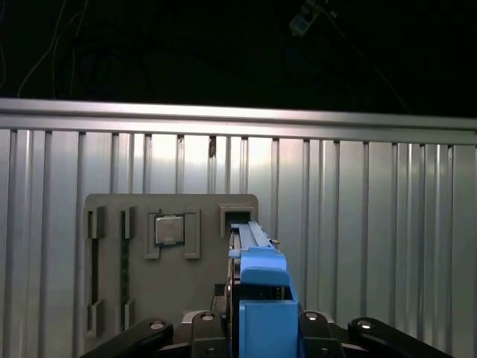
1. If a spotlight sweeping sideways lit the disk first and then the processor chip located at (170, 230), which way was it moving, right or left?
left
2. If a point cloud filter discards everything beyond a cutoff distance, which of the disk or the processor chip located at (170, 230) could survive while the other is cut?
the disk
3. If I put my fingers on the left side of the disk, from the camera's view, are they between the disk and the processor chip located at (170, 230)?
yes
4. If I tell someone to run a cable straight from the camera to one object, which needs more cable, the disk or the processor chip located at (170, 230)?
the processor chip
